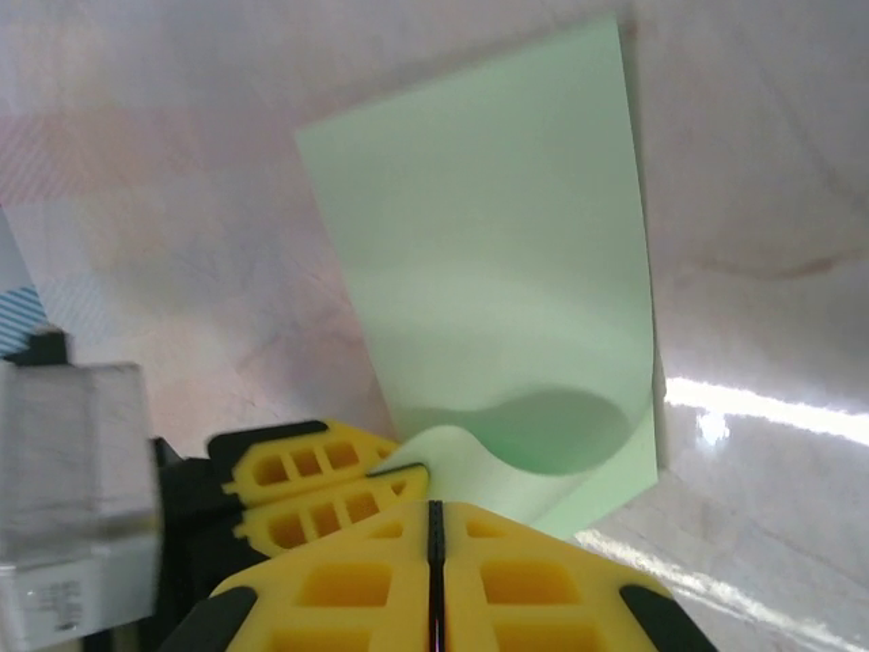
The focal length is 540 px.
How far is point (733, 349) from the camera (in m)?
0.106
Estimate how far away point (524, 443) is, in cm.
15.4
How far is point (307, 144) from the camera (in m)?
0.173
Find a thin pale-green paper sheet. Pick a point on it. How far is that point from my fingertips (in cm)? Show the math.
Where the fingertips would meet: pixel (436, 529), depth ≈ 9.3 cm
Thin pale-green paper sheet: pixel (478, 193), depth ≈ 13.5 cm
Forward = object depth - fingertip depth = 13.5 - 9.3 = 4.2 cm
Right of the fingertips ≈ 1.1 cm
Down from the fingertips ≈ -6.9 cm
Distance = √(forward² + right² + down²) = √(4.2² + 1.1² + (-6.9)²) = 8.2 cm
